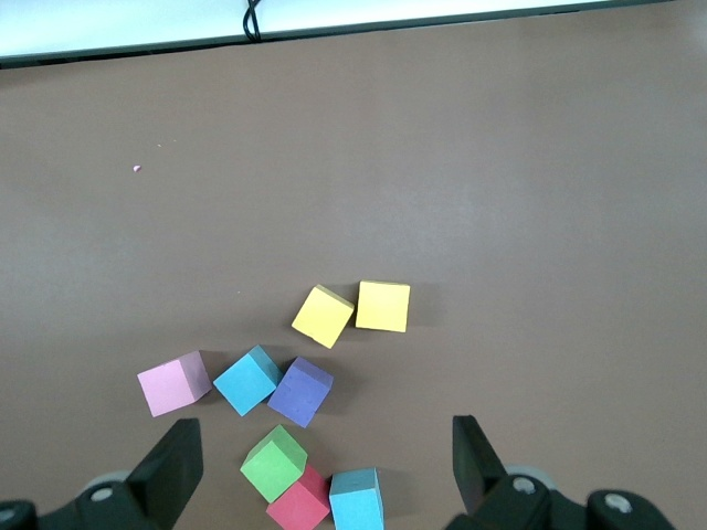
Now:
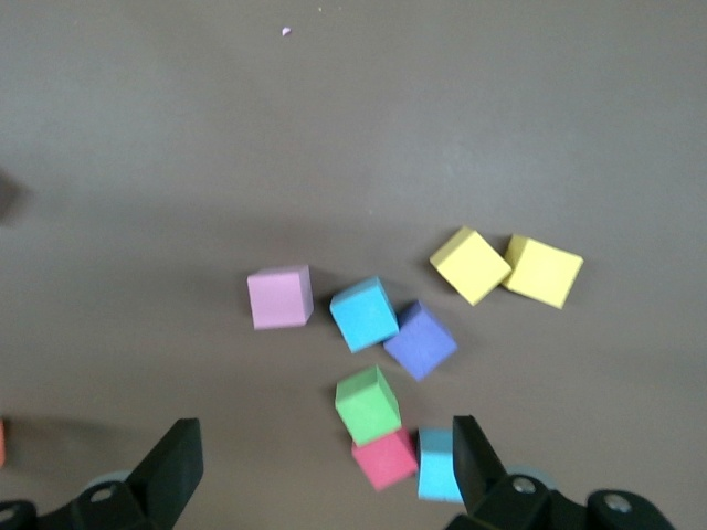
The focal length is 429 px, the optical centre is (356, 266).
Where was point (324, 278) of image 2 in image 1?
[215, 358]
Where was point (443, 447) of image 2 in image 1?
[352, 485]
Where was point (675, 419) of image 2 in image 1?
[554, 403]
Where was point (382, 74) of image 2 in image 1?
[220, 181]
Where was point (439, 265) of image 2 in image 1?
[293, 322]
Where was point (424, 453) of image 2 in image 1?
[332, 496]
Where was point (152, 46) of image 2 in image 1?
[34, 205]
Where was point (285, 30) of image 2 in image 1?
[136, 167]
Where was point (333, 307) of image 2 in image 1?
[215, 381]
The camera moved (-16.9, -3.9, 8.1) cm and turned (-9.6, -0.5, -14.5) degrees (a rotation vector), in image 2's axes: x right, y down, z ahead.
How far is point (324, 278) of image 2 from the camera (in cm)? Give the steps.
In image 1: (215, 358)
Lens distortion: small
Corrected for the turn = (215, 358) rotated by (9.6, 0.5, 14.5) degrees = (212, 249)
Parallax in x = 212 - 324 = -112 px
Pixels from centre = 212 - 356 = -144 px
Depth = (focal length * move right - pixels from centre * move ahead) / parallax = (429 * (-16.9) - (-144) * 8.1) / (-112) = (-7250.1 - (-1166.4)) / (-112) = -6083.7 / (-112) = 54.3 cm
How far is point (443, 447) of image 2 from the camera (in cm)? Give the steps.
In image 1: (352, 485)
Lens distortion: small
Corrected for the turn = (352, 485) rotated by (9.6, 0.5, 14.5) degrees = (313, 395)
Parallax in x = 313 - 443 = -130 px
Pixels from centre = 313 - 356 = -43 px
Depth = (focal length * move right - pixels from centre * move ahead) / parallax = (429 * (-16.9) - (-43) * 8.1) / (-130) = (-7250.1 - (-348.3)) / (-130) = -6901.8 / (-130) = 53.1 cm
